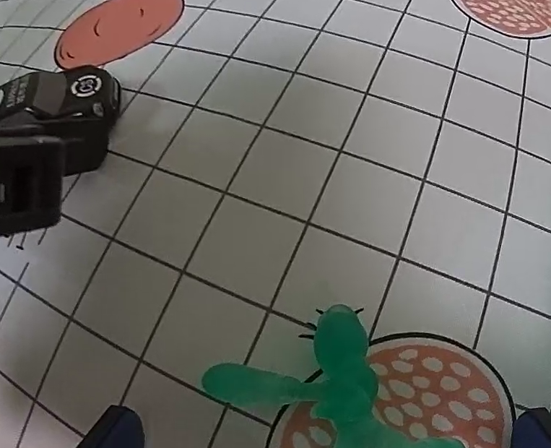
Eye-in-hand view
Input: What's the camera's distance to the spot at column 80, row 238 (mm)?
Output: about 144 millimetres
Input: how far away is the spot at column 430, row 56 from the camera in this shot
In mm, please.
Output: about 168 millimetres
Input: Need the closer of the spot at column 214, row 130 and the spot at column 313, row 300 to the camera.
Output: the spot at column 313, row 300
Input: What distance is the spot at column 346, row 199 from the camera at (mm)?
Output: about 139 millimetres
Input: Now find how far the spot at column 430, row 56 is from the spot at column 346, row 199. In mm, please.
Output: about 80 millimetres
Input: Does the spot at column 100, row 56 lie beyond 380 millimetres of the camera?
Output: no
